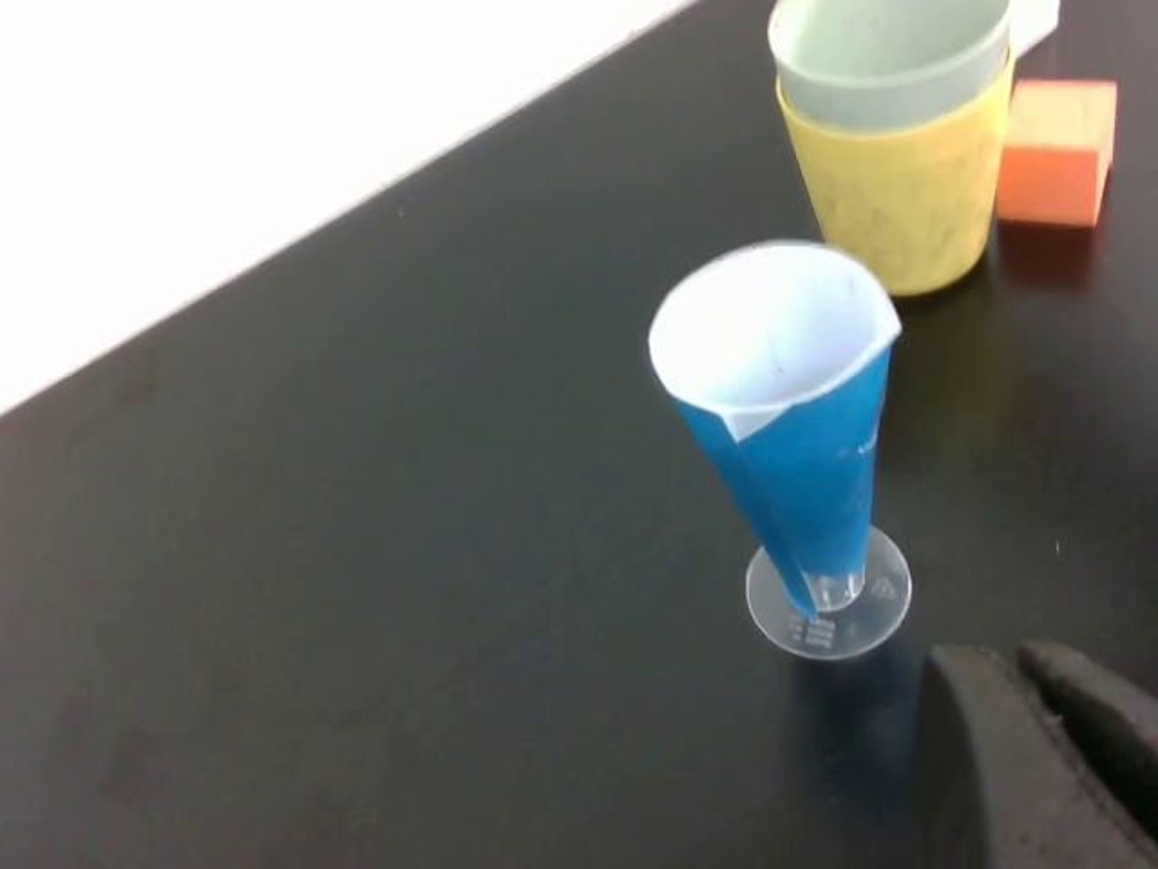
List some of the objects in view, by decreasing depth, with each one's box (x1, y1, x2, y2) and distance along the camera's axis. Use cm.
1. orange block: [997, 80, 1116, 226], 42.3 cm
2. white object: [769, 0, 1011, 132], 40.6 cm
3. yellow cup: [776, 56, 1013, 297], 39.1 cm

